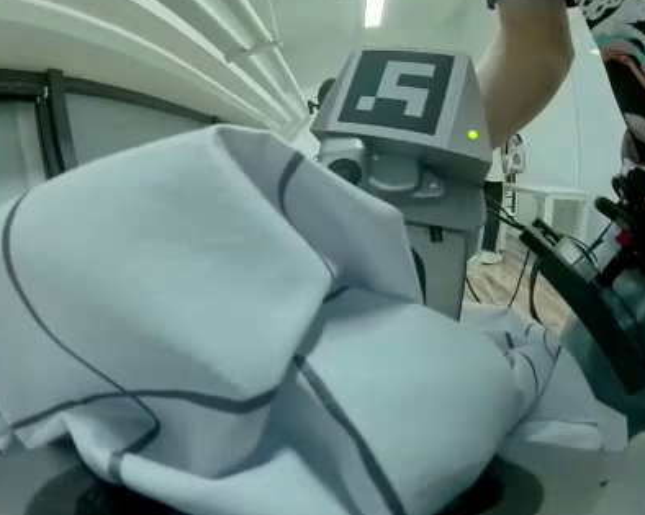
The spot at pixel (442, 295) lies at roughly 0.112 m from the camera.
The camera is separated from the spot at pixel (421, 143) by 0.109 m.
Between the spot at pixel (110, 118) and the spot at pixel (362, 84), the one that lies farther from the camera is the spot at pixel (110, 118).
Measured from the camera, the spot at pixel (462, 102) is 0.103 m away.
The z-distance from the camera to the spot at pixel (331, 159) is 0.124 m.
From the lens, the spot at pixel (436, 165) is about 0.121 m away.
